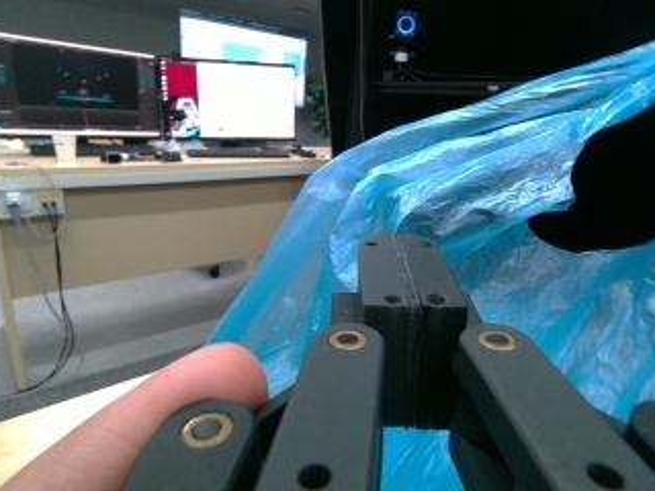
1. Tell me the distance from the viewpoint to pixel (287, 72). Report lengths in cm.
216.6 cm
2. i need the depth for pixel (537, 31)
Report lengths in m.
1.131 m
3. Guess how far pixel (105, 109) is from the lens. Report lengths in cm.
185.8 cm
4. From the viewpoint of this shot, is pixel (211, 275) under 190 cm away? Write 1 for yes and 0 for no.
0
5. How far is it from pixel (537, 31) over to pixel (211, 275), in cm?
205.0 cm
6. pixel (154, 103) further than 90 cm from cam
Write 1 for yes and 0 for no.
1
